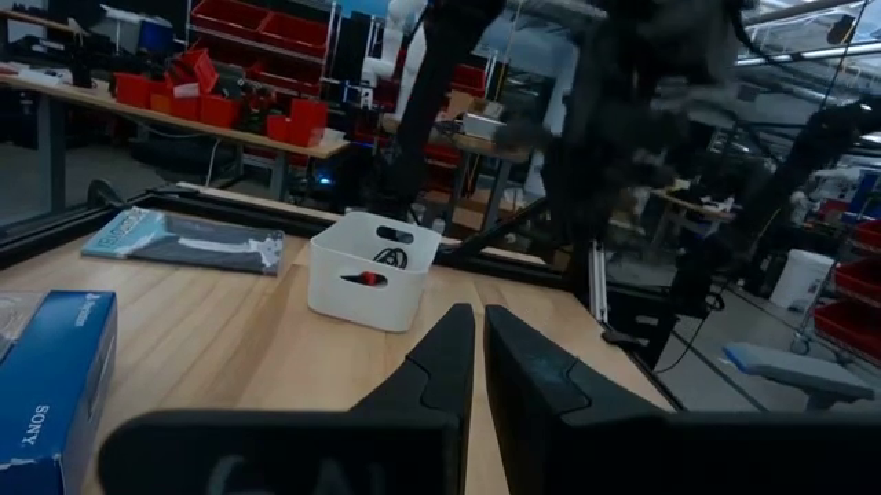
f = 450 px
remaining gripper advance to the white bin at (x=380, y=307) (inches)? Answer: 14.5in.
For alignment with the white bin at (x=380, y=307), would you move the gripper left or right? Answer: Left.
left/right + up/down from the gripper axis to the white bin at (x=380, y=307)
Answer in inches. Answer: Left by 3.3in; down by 7.2in.
